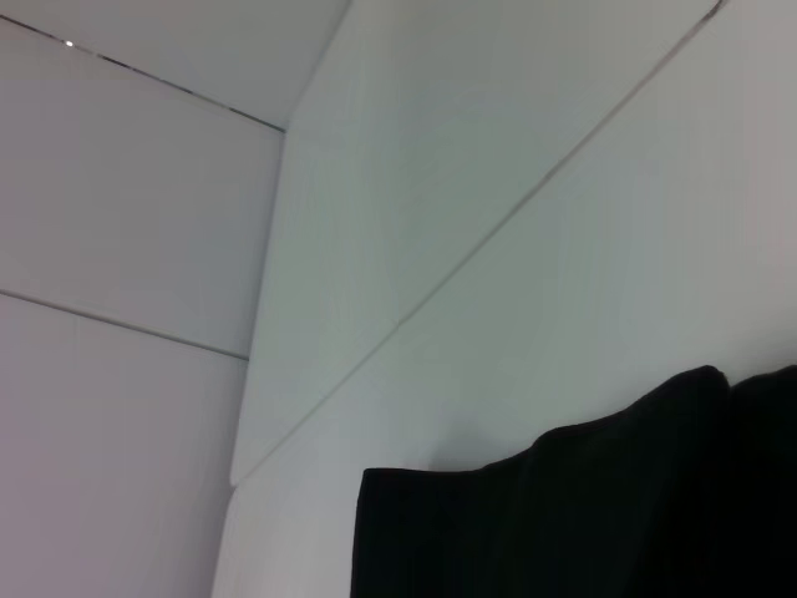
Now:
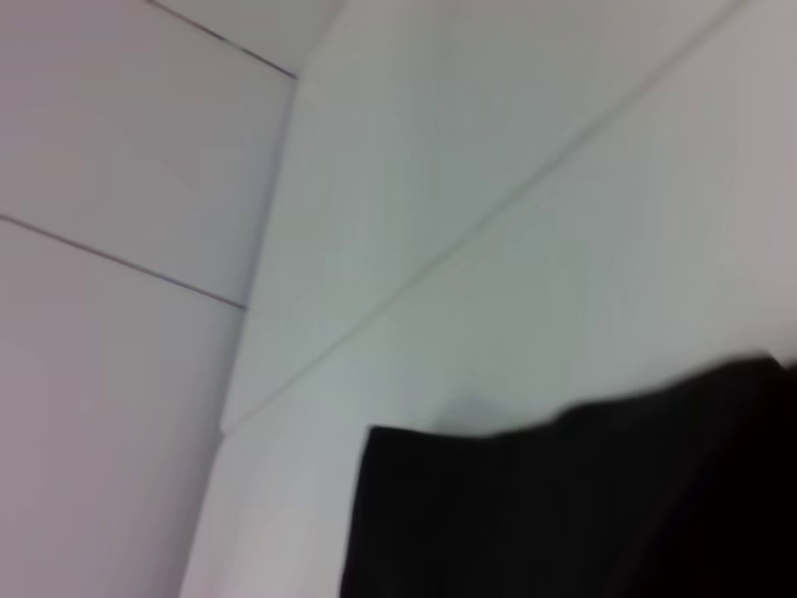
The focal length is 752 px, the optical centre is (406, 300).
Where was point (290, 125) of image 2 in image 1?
[281, 178]
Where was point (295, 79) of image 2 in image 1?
[283, 132]
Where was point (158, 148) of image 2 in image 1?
[154, 211]
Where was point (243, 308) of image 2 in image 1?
[246, 359]
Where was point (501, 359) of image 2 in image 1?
[487, 389]
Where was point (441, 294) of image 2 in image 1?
[429, 331]
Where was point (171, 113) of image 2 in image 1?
[164, 176]
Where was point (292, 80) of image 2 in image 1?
[280, 134]
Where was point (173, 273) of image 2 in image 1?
[175, 331]
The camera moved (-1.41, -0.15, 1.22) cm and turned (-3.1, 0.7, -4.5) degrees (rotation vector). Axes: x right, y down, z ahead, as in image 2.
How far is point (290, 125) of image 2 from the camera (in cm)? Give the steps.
Same point in image 1: (281, 178)
Lens distortion: small
Without the rotation = (281, 178) rotated by (3.1, -0.7, 4.5) degrees = (282, 126)
Shift in x = 282 - 290 = -8 px, too small to triangulate
Estimated depth ≈ 109.9 cm
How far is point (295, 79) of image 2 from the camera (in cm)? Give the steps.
Same point in image 1: (283, 132)
Lens distortion: small
Without the rotation = (283, 132) rotated by (3.1, -0.7, 4.5) degrees = (287, 79)
Shift in x = 287 - 295 = -8 px, too small to triangulate
Estimated depth ≈ 114.7 cm
